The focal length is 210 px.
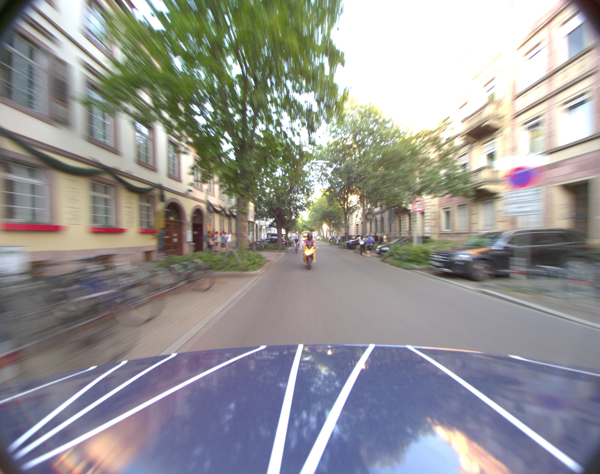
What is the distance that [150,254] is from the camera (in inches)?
465

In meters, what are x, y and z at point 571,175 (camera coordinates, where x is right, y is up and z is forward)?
(11.42, 2.69, 8.89)

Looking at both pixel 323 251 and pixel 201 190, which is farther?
pixel 323 251

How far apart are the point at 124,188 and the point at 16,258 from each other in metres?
4.72

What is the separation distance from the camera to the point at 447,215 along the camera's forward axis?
17208 millimetres

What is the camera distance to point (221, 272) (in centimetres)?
845

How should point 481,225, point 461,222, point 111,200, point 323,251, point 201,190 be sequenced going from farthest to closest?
point 323,251 → point 201,190 → point 461,222 → point 481,225 → point 111,200

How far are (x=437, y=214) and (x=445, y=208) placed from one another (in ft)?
3.24

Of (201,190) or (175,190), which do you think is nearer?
(175,190)

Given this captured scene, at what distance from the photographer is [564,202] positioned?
31.1 feet

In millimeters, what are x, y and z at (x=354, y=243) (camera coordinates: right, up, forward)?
(6153, -519, 24265)

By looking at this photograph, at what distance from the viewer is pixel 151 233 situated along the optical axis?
11.4 m

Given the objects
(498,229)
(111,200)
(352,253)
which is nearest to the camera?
(111,200)

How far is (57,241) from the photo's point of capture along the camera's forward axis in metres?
7.25

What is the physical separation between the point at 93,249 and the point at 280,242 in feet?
48.7

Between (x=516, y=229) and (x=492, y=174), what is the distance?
10.9 ft

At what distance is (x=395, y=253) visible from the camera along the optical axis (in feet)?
38.1

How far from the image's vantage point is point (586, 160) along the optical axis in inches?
332

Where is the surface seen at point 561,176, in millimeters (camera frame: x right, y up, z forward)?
(11389, 2769, 9228)

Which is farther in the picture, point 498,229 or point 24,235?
point 498,229

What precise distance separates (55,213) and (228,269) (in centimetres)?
599

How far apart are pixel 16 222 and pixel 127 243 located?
3637 mm

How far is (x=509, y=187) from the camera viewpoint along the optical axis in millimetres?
5400
